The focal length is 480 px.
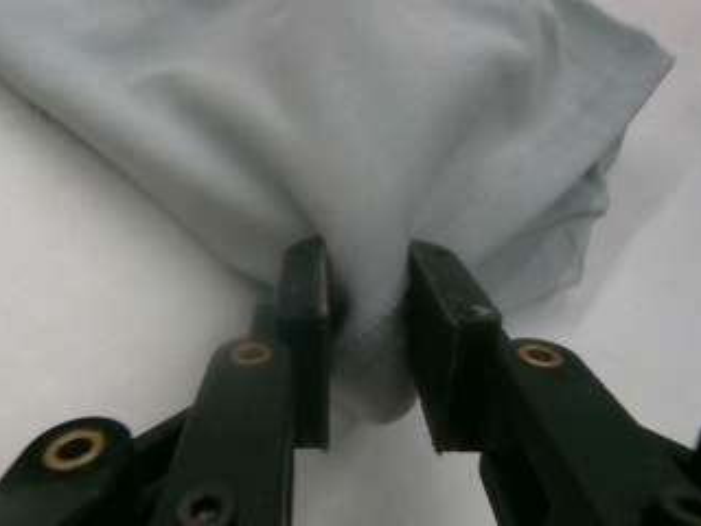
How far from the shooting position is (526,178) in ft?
0.36

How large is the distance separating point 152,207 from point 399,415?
8.9cm

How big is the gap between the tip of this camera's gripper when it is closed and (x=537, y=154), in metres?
0.05

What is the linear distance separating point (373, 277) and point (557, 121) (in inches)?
2.70

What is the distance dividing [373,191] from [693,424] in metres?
0.11

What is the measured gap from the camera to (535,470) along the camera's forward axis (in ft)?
0.19

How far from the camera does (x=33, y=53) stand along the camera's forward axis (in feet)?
0.42

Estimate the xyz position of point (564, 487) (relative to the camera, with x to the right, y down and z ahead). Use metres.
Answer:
(0.023, 0.024, 0.053)

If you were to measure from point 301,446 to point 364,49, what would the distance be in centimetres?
8.9

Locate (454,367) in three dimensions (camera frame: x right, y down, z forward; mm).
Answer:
(16, 16, 75)

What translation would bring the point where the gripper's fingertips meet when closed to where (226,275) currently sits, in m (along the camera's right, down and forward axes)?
(-0.034, -0.005, 0.008)

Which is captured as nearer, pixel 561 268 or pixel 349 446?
pixel 349 446

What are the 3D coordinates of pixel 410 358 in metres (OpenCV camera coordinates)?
(0.011, 0.018, 0.092)

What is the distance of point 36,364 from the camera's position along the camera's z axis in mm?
106

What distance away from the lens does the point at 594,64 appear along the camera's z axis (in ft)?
0.45

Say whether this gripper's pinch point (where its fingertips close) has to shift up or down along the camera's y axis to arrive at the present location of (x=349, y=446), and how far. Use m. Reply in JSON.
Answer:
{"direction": "down", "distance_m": 0.034}

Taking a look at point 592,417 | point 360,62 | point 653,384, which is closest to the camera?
point 592,417

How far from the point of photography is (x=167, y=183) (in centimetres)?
11.3

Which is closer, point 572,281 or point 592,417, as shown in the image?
point 592,417

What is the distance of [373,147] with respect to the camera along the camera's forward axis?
10.1cm

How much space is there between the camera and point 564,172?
0.11 meters

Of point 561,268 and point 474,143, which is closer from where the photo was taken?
point 474,143

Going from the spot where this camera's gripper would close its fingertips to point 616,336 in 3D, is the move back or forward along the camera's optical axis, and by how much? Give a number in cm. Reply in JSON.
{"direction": "forward", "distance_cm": 2.5}

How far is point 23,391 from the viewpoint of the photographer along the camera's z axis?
0.336ft

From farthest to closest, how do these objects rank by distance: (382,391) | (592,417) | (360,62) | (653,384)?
1. (653,384)
2. (360,62)
3. (382,391)
4. (592,417)

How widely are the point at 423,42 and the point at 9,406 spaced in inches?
4.98

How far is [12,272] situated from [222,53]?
8.0 cm
